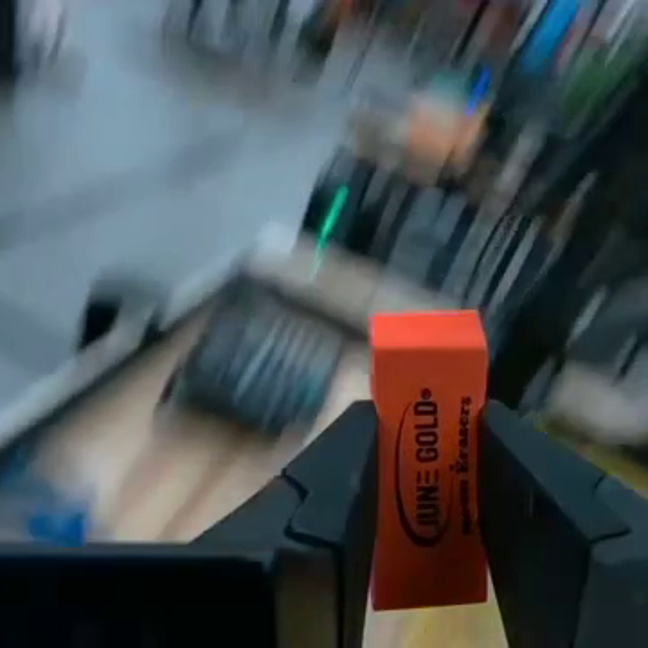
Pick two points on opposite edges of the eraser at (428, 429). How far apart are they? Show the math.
Physical span ≈ 5.2 cm
Edge pixels: (428, 312), (428, 607)
Span in the image = 607 - 312 = 295 px
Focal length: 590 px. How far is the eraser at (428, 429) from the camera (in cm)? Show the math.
Depth = focal length * physical span / span in the image = 590 * 5.2 / 295 = 10.4 cm
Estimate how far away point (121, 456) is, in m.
0.502
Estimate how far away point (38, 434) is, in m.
0.483
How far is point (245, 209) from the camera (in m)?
3.092
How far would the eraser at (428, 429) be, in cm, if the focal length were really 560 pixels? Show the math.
Depth = focal length * physical span / span in the image = 560 * 5.2 / 295 = 9.9 cm
